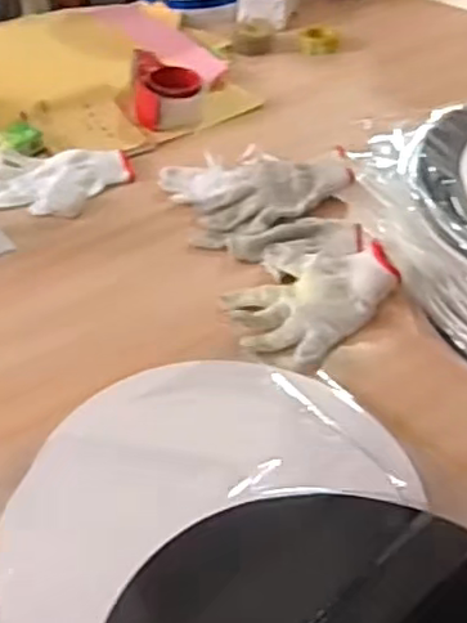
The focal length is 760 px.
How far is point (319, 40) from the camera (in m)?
1.247
